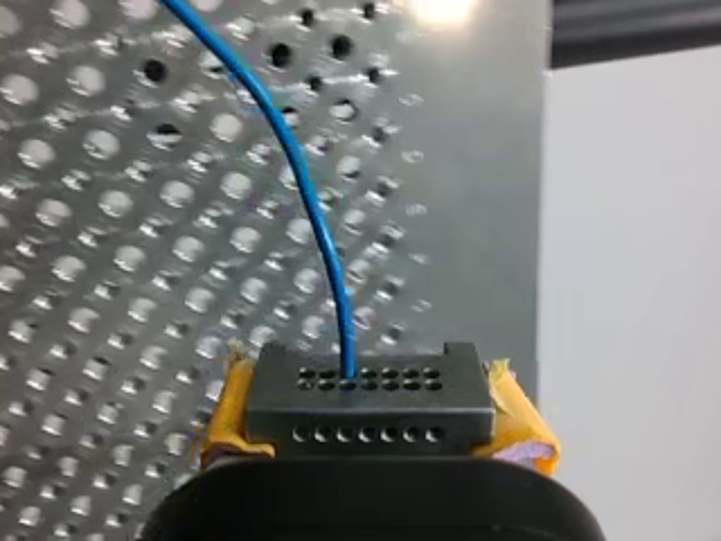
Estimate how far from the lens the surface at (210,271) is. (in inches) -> 10 in
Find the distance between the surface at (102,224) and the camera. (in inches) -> 9 in
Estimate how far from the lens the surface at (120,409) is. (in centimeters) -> 26 cm
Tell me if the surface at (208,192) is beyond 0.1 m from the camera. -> yes
